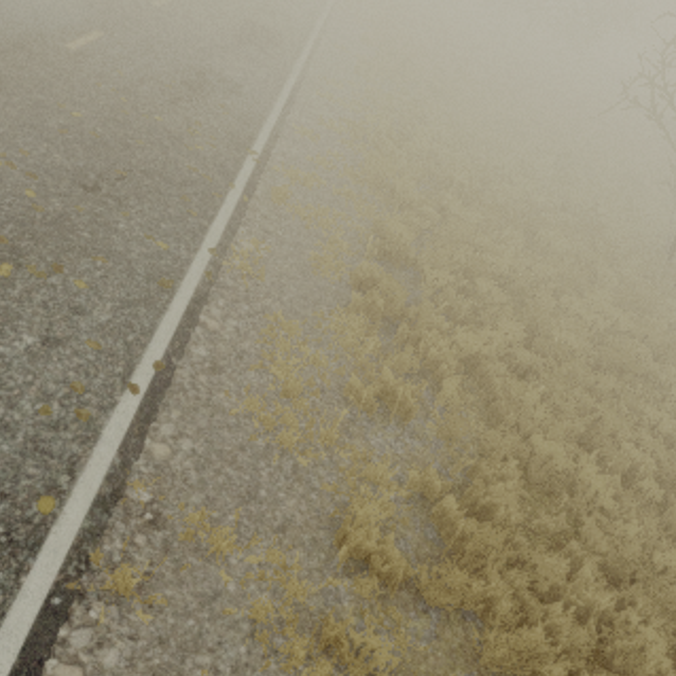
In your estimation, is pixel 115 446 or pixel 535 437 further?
pixel 535 437

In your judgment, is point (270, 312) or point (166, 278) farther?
point (270, 312)

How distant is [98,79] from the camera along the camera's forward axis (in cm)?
1142

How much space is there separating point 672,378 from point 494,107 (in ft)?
49.8

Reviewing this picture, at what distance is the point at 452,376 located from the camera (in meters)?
8.71

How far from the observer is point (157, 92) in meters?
12.0

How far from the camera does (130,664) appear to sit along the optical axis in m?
4.78

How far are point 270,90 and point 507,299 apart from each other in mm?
7399

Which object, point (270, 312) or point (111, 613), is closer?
point (111, 613)

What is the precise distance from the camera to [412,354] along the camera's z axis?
29.8ft

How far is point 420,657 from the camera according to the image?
5.62 meters

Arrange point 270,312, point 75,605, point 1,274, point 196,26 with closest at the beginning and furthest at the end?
1. point 75,605
2. point 1,274
3. point 270,312
4. point 196,26

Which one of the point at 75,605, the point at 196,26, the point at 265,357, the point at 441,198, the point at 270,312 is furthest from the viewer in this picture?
the point at 196,26

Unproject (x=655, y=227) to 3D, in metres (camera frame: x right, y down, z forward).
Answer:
(9.54, -3.33, 19.50)

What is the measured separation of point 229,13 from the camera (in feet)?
60.4

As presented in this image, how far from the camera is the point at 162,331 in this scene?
23.8 feet

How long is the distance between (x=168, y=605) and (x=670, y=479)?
6.78m

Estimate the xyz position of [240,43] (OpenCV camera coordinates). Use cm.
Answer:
(-237, -736, 1662)

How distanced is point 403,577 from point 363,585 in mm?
429

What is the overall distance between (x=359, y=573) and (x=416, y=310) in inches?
161

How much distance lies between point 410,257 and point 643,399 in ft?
14.4

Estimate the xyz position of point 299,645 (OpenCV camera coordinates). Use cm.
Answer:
(-26, 225, 518)
